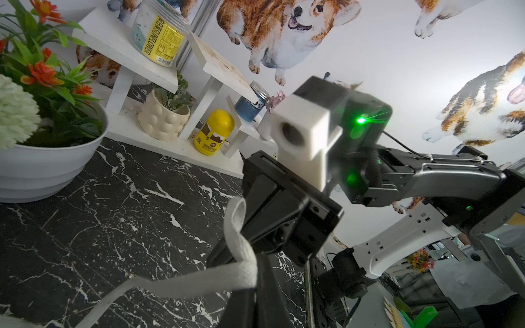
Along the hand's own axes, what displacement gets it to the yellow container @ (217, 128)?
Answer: left: 4.1 inches, then down: 2.4 inches, then forward: 16.1 inches
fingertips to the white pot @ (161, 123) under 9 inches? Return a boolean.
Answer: false
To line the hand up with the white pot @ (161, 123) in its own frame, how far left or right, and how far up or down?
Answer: left: 8.5 inches, then down: 1.2 inches
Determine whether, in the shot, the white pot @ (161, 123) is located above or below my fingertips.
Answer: above
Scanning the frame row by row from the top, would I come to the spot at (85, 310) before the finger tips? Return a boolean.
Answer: false
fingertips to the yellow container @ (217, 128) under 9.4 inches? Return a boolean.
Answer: false
